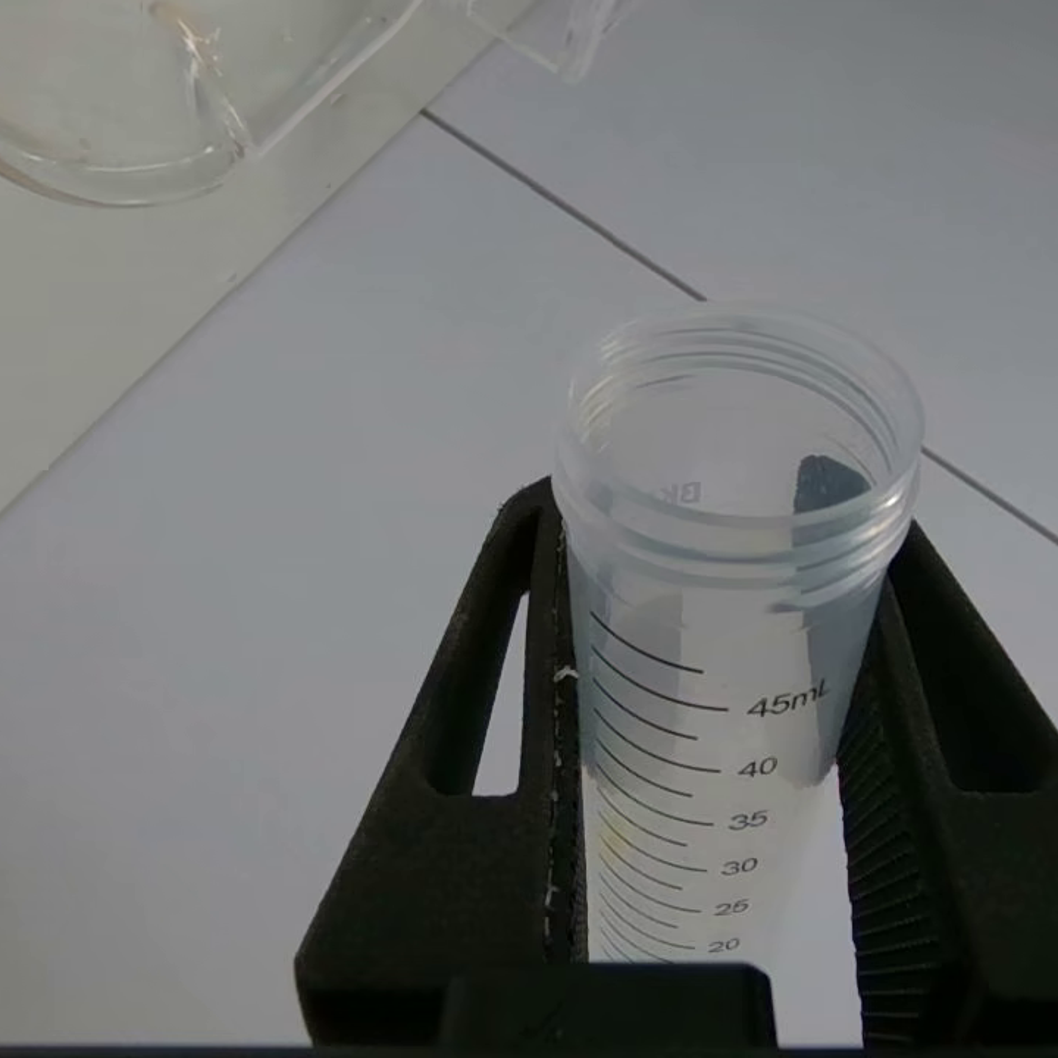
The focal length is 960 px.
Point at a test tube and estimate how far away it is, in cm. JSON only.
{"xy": [694, 722], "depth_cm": 14.3}
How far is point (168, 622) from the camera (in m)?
0.302
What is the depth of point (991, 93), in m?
0.517
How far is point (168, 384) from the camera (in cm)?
33.1
